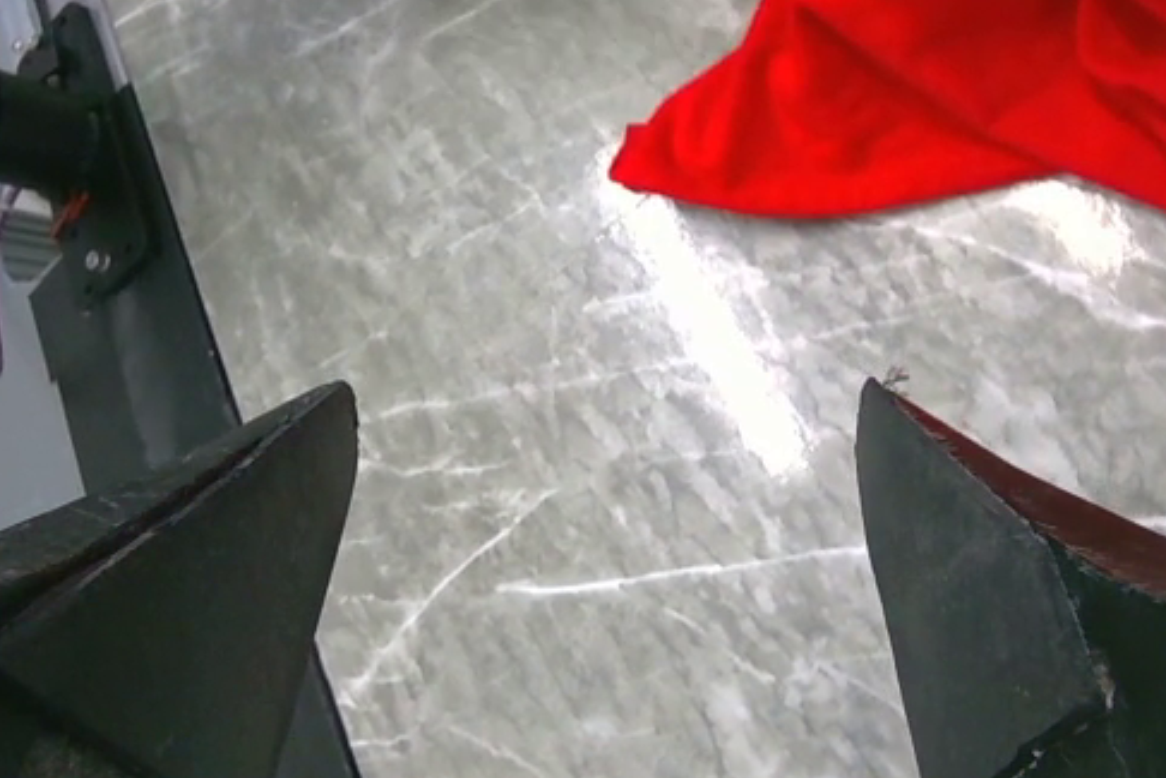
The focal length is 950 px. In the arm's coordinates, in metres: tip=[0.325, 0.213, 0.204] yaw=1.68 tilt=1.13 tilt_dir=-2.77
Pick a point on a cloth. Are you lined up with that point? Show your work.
Cloth: at (1056, 32)
Spot straight below the gripper: (901, 442)
Gap right in the picture ≈ 0.060 m
Gap up in the picture ≈ 0.124 m
Picture right, in the arm's axes = (cos(yaw), sin(yaw)) = (cos(1.68), sin(1.68)) = (-0.109, 0.994)
Picture up, in the arm's axes = (-sin(yaw), cos(yaw)) = (-0.994, -0.109)
Move = gap right × picture right + gap up × picture up = 0.060 × (-0.109, 0.994) + 0.124 × (-0.994, -0.109) = (-0.130, 0.046) m
Target = tip + move = (0.325, 0.213) + (-0.130, 0.046) = (0.195, 0.259) m
Distance to move = √((-0.130)² + 0.046²) = 0.138 m
Lined up (within 0.02 m)? 0.138 ≥ 0.02, so no
